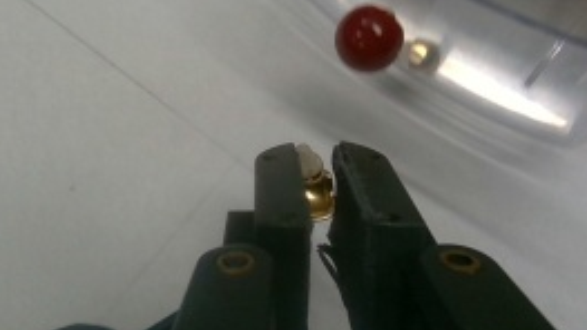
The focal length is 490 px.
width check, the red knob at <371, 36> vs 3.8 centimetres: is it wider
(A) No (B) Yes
(A) No
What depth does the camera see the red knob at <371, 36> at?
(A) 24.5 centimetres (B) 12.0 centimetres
(B) 12.0 centimetres
